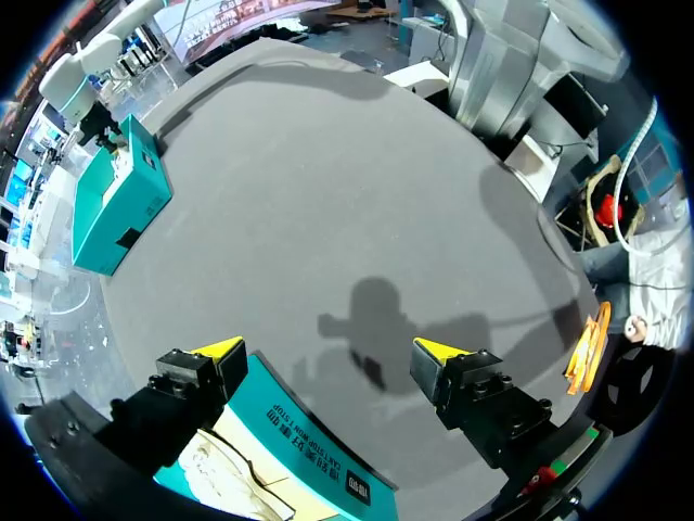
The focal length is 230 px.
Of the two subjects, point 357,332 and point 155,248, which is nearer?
point 357,332

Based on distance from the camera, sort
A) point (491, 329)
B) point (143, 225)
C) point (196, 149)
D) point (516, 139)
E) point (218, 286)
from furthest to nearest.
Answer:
1. point (516, 139)
2. point (196, 149)
3. point (143, 225)
4. point (218, 286)
5. point (491, 329)

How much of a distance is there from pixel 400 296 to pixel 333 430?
0.24 metres

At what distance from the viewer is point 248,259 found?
0.36m

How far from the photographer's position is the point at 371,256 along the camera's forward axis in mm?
353

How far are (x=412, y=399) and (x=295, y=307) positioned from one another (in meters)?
0.23

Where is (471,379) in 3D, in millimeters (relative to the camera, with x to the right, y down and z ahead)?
(46, 42, 64)

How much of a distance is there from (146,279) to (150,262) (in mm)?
39

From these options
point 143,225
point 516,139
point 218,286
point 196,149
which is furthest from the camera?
point 516,139

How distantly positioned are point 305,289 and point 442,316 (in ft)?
0.72

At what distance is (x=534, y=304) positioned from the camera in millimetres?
311

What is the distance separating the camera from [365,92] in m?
0.45

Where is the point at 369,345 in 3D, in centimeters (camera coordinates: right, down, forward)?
(4.3, 12.7, 32.1)

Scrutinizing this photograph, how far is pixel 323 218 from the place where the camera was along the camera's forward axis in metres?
0.37

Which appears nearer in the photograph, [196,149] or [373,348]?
[373,348]

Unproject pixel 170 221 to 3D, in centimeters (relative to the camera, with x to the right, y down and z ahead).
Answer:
(-37.0, -8.3, 39.7)

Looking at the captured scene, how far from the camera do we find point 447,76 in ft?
2.51

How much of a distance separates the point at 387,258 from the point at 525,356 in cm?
32.7

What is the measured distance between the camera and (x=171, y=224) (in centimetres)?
39.6

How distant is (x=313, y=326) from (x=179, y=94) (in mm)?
964

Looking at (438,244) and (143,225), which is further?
(143,225)

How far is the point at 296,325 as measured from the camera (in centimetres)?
33.5

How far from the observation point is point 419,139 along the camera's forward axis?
1.319ft
